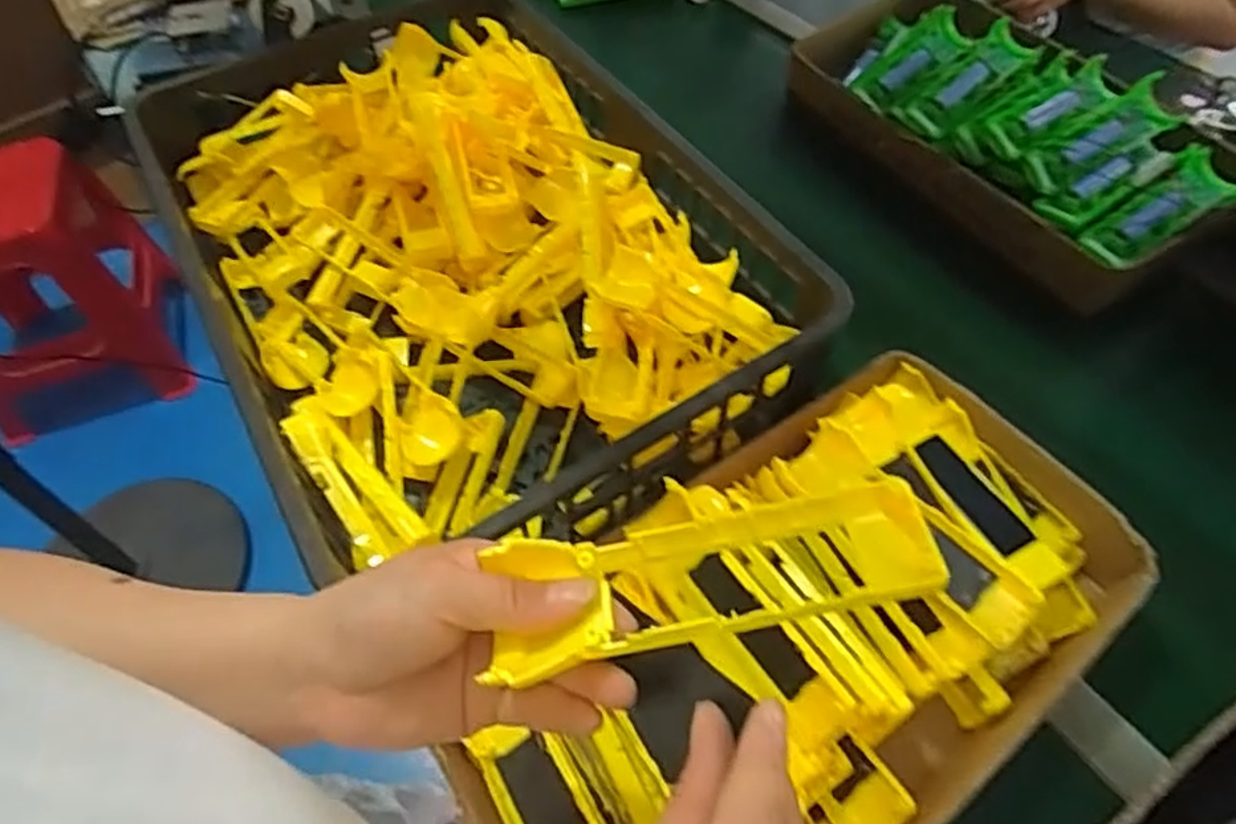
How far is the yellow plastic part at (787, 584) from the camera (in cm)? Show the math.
Endpoints: (493, 644), (949, 572)
Real size: about 16.9 cm
Size in the image = sqrt((949 - 493)^2 + (644 - 572)^2) = 462 px
Focal length: about 800 px
Distance from the camera = focal length * real size / size in the image = 800 * 16.9 / 462 = 29.3 cm
